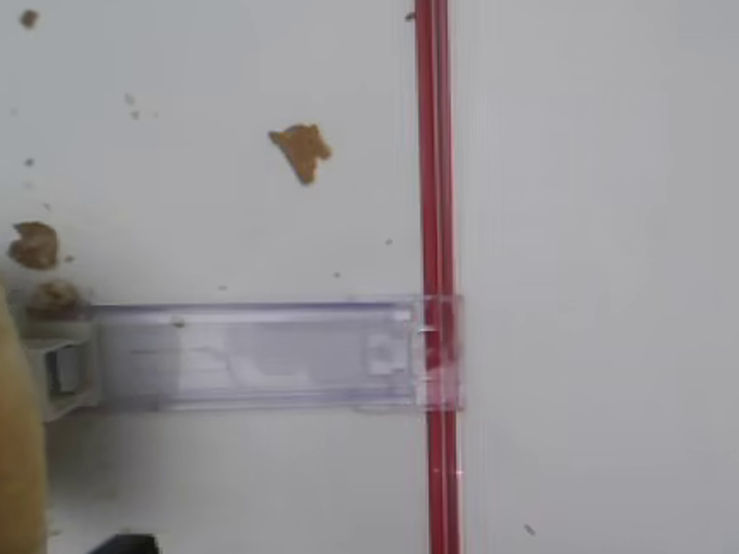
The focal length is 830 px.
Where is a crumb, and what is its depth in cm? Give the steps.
Location: (33, 251)
Edges: (11, 246), (57, 246)
Apparent size = 57 - 11 = 46 px
Actual size ≈ 1.3 cm
Depth = focal length · actual size / apparent size = 830 · 1.3 / 46 = 23.5 cm
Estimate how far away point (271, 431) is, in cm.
27.4
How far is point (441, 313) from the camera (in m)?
0.273
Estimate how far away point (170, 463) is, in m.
0.272
